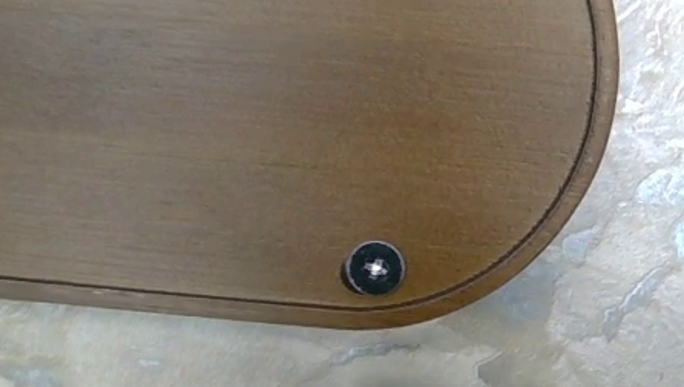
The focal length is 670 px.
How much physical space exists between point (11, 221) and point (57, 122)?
0.024 m

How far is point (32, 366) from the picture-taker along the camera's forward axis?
7.01 inches

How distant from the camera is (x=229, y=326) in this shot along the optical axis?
169 mm

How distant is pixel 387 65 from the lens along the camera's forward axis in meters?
0.128

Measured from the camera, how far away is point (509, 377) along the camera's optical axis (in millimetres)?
161

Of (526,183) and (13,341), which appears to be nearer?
(526,183)

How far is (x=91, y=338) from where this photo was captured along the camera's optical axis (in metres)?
0.175

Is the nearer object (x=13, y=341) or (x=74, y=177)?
(x=74, y=177)

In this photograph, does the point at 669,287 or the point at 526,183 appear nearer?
the point at 526,183

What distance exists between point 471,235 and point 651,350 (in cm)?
6.4

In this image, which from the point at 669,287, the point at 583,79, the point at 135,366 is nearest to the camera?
the point at 583,79

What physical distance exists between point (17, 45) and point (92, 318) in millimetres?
71

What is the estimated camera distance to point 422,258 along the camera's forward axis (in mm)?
132

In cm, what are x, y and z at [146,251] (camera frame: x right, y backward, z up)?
(-4.0, -14.0, -1.2)

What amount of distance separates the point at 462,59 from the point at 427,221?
0.032 metres

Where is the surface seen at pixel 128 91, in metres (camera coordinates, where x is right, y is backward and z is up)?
(-0.041, -0.136, 0.020)

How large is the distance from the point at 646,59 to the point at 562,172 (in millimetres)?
42

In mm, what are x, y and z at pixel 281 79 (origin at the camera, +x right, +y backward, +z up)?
(-11, -132, 22)

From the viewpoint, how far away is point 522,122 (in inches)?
4.95

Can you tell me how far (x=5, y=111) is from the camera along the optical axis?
0.140 meters

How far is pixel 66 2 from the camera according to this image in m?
0.135

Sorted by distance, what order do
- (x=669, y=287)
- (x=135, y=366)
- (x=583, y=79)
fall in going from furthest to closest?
(x=135, y=366) > (x=669, y=287) > (x=583, y=79)

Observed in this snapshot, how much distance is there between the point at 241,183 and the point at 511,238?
0.179 feet
